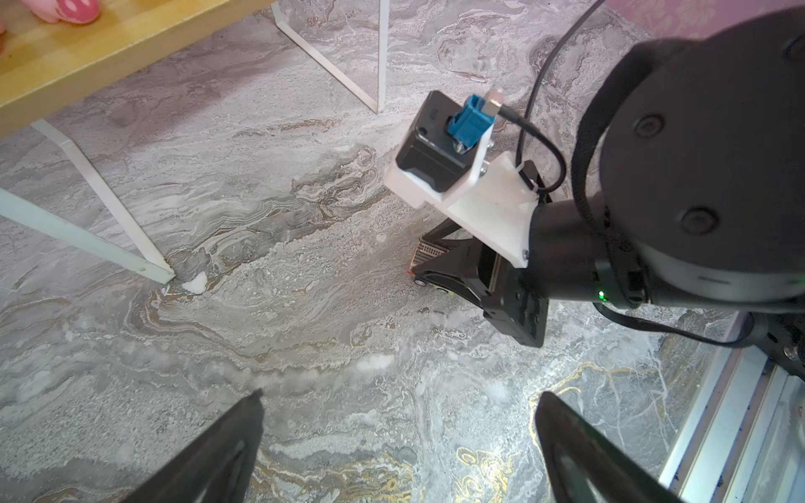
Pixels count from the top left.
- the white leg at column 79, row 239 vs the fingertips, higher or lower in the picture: higher
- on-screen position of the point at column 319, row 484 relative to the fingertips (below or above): below
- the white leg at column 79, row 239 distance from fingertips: 9 inches
